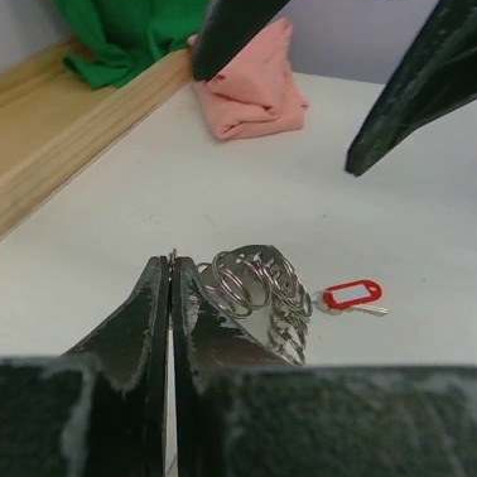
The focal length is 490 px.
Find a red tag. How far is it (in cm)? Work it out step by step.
Pixel: (346, 295)
Endpoints: (324, 300), (381, 288)
Size in the image = sqrt((381 - 324)^2 + (300 - 288)^2) = 58 px
Physical size: about 4.9 cm
Depth = focal length * physical size / size in the image = 490 * 4.9 / 58 = 41.4 cm
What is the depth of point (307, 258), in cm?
43.1
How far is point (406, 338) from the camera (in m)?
0.356
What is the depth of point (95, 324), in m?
0.395
